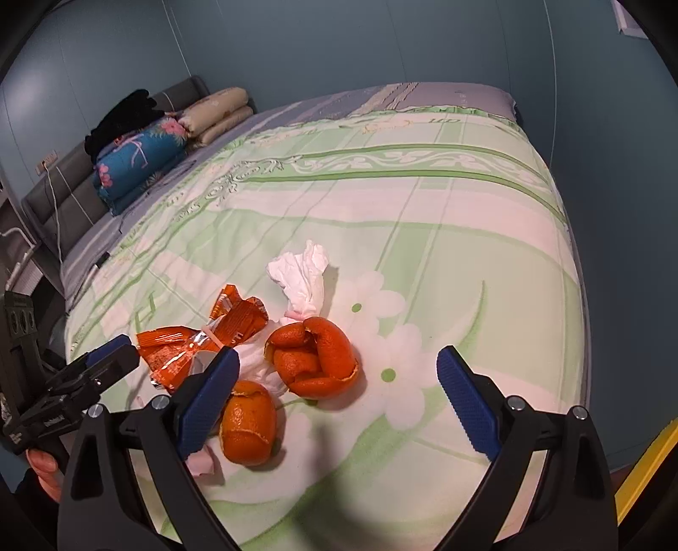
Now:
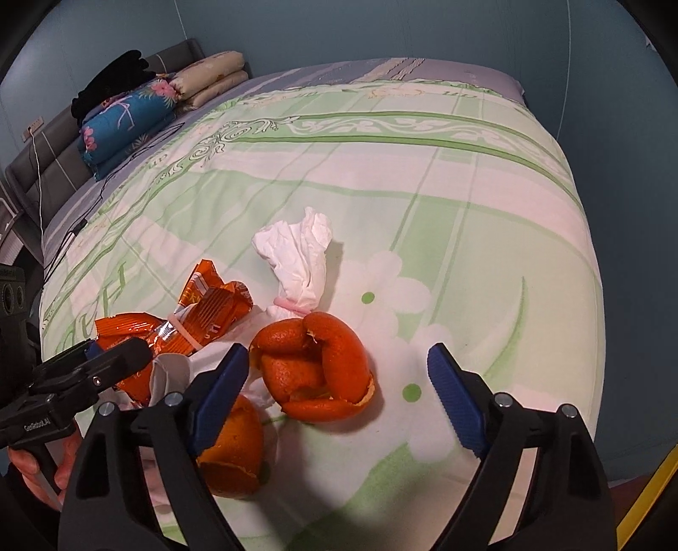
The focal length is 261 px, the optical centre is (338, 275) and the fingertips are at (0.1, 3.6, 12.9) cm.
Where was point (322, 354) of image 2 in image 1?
[317, 344]
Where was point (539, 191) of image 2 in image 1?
[508, 205]
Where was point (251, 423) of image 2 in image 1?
[266, 404]
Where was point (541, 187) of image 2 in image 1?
[511, 201]
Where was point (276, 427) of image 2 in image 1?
[286, 410]
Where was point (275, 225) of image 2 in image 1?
[283, 256]
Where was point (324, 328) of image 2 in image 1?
[317, 325]
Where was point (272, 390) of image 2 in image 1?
[282, 375]
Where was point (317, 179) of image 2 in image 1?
[318, 215]
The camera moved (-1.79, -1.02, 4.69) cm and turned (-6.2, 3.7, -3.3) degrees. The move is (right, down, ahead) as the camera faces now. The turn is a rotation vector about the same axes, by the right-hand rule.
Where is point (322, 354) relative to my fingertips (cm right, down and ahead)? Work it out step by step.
In image 1: (317, 344)
Lens distortion: small
Corrected for the turn = (317, 344) rotated by (6.2, -3.7, 3.3) degrees = (297, 313)
Disparity in y = 313 - 354 = -41 px
Pixels from centre = 313 - 275 = 38 px
Depth = (focal length * move down - pixels from centre * move ahead) / disparity = (261 * (-1.02) - 38 * 4.69) / (-41) = (-266.22 - 178.22) / (-41) = -444.44 / (-41) = 10.8 cm
Right of the camera = (x - centre x) * depth / focal length = (322 - 338) * 10.8 / 261 = -0.7 cm
Down from the camera = (y - centre y) * depth / focal length = (354 - 275) * 10.8 / 261 = 3.3 cm
Offset = (right, down, depth) - fingertips = (-0.7, 3.3, 10.8) - (0.1, 3.6, 12.9) = (-0.8, -0.3, -2.1) cm
Would closing now pinch that exact spot? yes
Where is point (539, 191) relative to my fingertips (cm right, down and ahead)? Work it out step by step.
In image 1: (508, 205)
Lens distortion: too large to triangulate
Depth by eye ~ 17.6 cm
Right of the camera ~ 18.3 cm
Down from the camera ~ -7.7 cm
Offset = (right, down, depth) - fingertips = (18.3, -7.7, 17.6) - (0.1, 3.6, 12.9) = (18.2, -11.3, 4.7) cm
Would closing now pinch that exact spot? no
